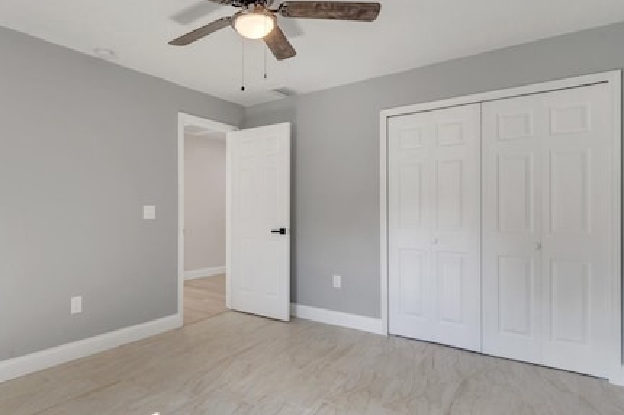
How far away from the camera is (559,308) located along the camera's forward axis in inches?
122

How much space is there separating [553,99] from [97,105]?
3.61m

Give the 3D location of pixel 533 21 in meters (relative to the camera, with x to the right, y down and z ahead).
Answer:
(1.48, -1.29, 2.80)

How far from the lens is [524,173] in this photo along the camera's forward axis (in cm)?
318

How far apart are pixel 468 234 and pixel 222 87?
8.89 ft

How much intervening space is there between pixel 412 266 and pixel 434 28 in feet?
6.54

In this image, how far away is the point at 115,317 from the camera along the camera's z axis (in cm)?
303

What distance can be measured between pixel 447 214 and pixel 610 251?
105 cm

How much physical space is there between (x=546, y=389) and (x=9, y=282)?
12.3ft

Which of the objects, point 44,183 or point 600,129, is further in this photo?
point 600,129

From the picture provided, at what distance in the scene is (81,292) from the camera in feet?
9.12

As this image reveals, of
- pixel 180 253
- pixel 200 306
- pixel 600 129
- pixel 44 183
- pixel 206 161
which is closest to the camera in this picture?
pixel 44 183

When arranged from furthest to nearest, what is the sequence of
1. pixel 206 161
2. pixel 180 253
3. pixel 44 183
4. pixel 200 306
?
pixel 206 161 > pixel 200 306 > pixel 180 253 > pixel 44 183

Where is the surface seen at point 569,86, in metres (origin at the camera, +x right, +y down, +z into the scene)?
(1.84, -0.90, 3.05)

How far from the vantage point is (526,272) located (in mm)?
3187

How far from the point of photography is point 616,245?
2.93 m

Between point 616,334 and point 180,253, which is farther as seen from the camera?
point 180,253

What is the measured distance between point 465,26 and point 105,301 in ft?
11.6

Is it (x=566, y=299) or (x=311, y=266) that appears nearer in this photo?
(x=566, y=299)

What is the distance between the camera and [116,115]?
9.97ft

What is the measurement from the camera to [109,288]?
299 cm

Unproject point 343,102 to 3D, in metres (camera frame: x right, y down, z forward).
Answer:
(0.29, -1.09, 3.91)

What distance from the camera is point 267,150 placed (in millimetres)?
4073
